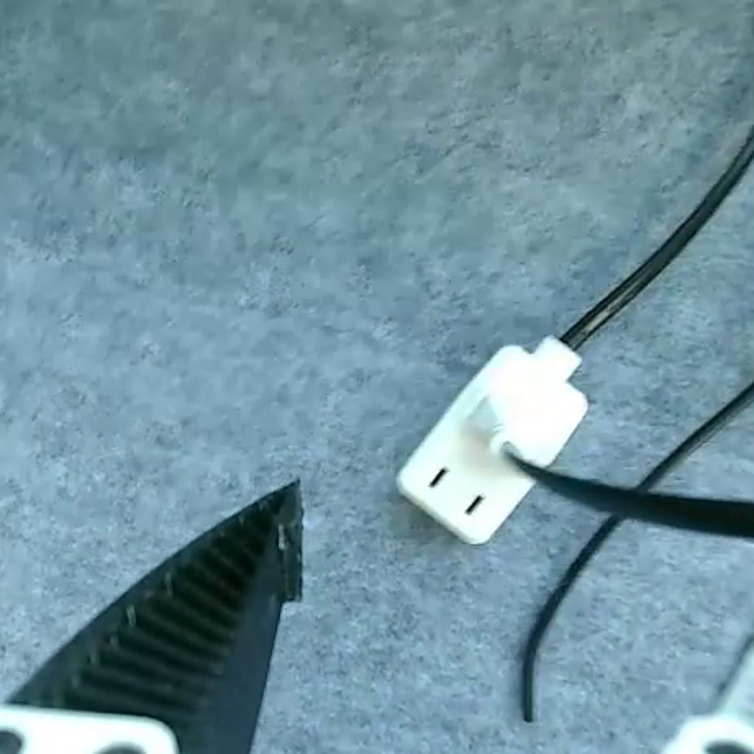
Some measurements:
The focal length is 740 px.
[request] Is the width of the white plug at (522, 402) greater than 1.2 centimeters?
[reply] Yep.
[request] right or left: to end up in the horizontal centre of the frame, which way does the white plug move?
[reply] Left.
